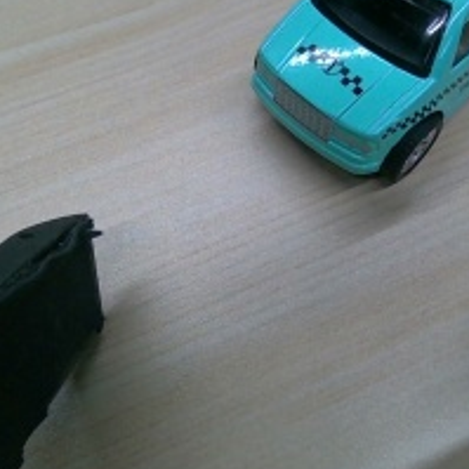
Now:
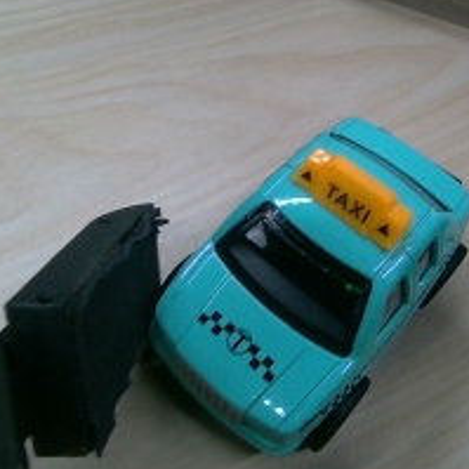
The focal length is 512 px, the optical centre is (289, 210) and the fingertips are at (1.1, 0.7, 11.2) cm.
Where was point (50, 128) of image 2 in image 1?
out of view
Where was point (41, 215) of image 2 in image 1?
[170, 2]
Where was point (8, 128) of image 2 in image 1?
out of view
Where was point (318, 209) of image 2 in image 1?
out of view
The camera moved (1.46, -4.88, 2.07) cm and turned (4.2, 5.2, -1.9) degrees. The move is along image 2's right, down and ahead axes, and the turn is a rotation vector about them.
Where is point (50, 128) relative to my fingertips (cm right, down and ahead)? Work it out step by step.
Same point in image 1: out of view, so can't triangulate
Depth ≈ 13.0 cm
Right of the camera = (x - centre x) * depth / focal length = (50 - 289) * 13.0 / 512 = -6.1 cm
Down from the camera = (y - centre y) * depth / focal length = (128 - 210) * 13.0 / 512 = -2.1 cm
From the fingertips = (right, down, depth) - fingertips = (-6.1, -2.1, 13.0) - (1.1, 0.7, 11.2) = (-7.2, -2.8, 1.8) cm
Would the fingertips close on that exact spot? no
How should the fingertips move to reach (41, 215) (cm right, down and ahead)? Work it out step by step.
Same point in image 1: (170, 2)
Lens distortion: small
Corrected for the turn = (170, 2) rotated by (-4.2, -5.2, 1.9) degrees = (130, 35)
Disparity in y = 35 - 215 = -180 px
Pixels from centre = 35 - 210 = -175 px
Depth = (focal length * move down - pixels from centre * move ahead) / disparity = (512 * (-4.88) - (-175) * 2.07) / (-180) = (-2498.56 - (-362.25)) / (-180) = -2136.31 / (-180) = 11.9 cm
Right of the camera = (x - centre x) * depth / focal length = (41 - 289) * 11.9 / 512 = -5.8 cm
Down from the camera = (y - centre y) * depth / focal length = (215 - 210) * 11.9 / 512 = 0.1 cm
From the fingertips = (right, down, depth) - fingertips = (-5.8, 0.1, 11.9) - (1.1, 0.7, 11.2) = (-6.9, -0.6, 0.7) cm
Would the fingertips close on that exact spot? no
